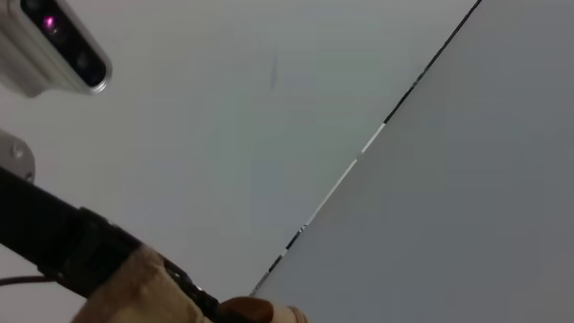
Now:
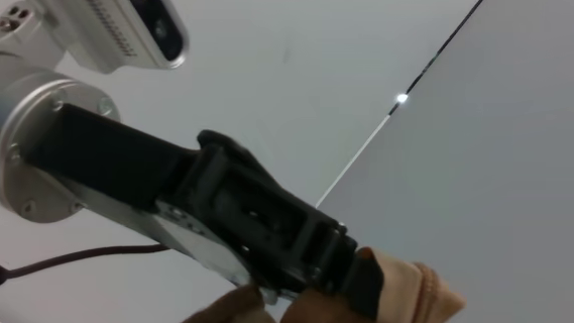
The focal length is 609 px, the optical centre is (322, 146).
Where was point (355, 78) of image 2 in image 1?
[350, 87]
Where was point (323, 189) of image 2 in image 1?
[320, 198]
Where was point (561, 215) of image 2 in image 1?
[551, 219]
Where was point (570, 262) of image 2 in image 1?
[560, 266]
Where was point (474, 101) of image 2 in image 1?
[467, 108]
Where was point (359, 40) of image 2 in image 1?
[353, 50]
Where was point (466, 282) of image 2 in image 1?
[459, 287]
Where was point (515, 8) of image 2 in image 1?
[507, 15]
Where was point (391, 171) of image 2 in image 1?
[387, 178]
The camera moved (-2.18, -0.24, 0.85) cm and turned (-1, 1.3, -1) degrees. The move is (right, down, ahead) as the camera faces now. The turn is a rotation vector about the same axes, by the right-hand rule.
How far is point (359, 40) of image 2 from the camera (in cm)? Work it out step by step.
Same point in image 1: (353, 50)
Lens distortion: small
Without the rotation = (353, 50) rotated by (1, -1.3, 1) degrees = (341, 40)
Shift in x = 341 - 359 = -18 px
Pixels from centre = 341 - 322 = 19 px
Depth = (focal length * move right - pixels from centre * move ahead) / shift = (609 * (-2.18) - 19 * 0.85) / (-18) = (-1327.62 - 16.15) / (-18) = -1343.77 / (-18) = 74.7 cm
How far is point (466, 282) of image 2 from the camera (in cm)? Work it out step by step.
Same point in image 1: (459, 287)
Lens distortion: small
Without the rotation = (459, 287) rotated by (1, -1.3, 1) degrees = (442, 277)
Shift in x = 442 - 466 = -24 px
Pixels from centre = 442 - 322 = 120 px
Depth = (focal length * move right - pixels from centre * move ahead) / shift = (609 * (-2.18) - 120 * 0.85) / (-24) = (-1327.62 - 102) / (-24) = -1429.62 / (-24) = 59.6 cm
